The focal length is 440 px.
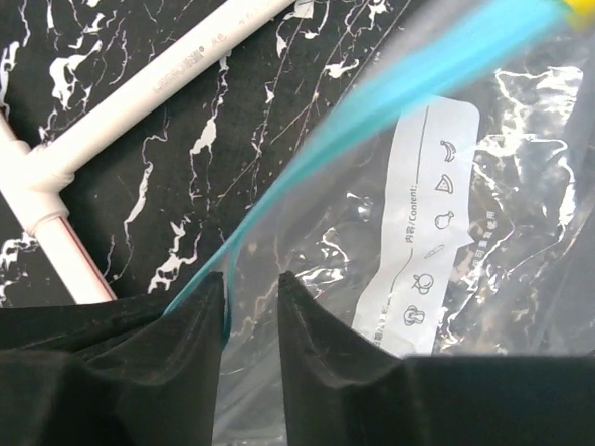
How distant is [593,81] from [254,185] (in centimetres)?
21.3

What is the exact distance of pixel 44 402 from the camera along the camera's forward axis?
31 mm

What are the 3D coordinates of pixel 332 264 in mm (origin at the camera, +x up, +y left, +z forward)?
(-28, -22, 293)

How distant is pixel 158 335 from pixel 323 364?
0.119 feet

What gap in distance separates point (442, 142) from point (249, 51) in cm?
14.1

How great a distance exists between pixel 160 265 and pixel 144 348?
0.811 ft

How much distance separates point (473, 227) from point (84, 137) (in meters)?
0.27

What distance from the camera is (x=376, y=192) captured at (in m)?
0.29

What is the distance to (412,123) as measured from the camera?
0.28 m

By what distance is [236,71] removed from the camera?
29.9 cm

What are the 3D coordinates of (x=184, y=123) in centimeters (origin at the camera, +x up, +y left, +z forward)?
(7.2, 8.2, 30.7)

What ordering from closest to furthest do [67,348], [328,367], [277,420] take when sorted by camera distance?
[328,367], [67,348], [277,420]

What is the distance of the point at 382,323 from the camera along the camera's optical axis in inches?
11.29

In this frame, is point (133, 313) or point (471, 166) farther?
point (471, 166)

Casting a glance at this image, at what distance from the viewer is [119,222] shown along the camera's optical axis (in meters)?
0.32

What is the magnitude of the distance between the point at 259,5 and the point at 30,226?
21.9 centimetres

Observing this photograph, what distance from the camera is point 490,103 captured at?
0.906 ft

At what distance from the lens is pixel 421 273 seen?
28.4 centimetres

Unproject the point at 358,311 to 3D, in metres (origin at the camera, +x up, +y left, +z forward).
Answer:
(-0.058, -0.039, 0.290)

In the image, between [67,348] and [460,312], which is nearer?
[67,348]

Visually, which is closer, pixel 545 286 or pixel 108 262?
pixel 545 286

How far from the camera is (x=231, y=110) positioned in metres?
0.30

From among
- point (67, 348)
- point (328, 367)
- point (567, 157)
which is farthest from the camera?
point (567, 157)
